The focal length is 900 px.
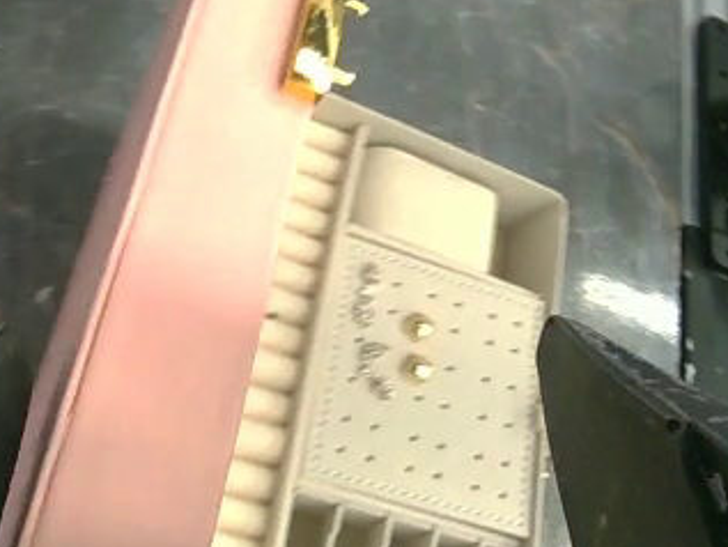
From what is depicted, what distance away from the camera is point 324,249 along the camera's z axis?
37.1 cm

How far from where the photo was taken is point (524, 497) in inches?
14.34

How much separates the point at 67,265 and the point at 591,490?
308mm

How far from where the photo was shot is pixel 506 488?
363 millimetres

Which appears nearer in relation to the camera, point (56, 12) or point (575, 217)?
point (56, 12)

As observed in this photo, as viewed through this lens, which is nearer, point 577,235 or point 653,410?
point 653,410

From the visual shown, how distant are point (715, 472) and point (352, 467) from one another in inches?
9.92

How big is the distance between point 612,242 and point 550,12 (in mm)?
159

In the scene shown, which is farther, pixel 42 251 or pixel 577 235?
pixel 577 235

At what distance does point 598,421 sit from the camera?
12.8 cm

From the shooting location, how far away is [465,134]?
52.2cm

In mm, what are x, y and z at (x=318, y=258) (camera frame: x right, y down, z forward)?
(-19, -6, 369)

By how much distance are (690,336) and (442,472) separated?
10.11 inches

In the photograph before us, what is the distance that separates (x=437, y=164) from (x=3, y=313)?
0.656ft

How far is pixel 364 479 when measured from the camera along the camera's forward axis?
0.339 m

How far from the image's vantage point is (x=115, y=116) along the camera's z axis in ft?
1.391

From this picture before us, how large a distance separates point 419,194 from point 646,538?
0.956ft

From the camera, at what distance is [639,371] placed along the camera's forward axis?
0.417 feet

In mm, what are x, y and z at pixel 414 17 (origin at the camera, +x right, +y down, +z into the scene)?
(29, -153, 533)

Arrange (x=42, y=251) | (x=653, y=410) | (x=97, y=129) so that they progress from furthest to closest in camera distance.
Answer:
(x=97, y=129)
(x=42, y=251)
(x=653, y=410)

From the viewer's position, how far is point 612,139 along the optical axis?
1.894ft

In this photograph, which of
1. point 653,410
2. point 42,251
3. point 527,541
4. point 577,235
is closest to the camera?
point 653,410

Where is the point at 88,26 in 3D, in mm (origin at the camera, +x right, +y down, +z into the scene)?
(-137, -122, 431)
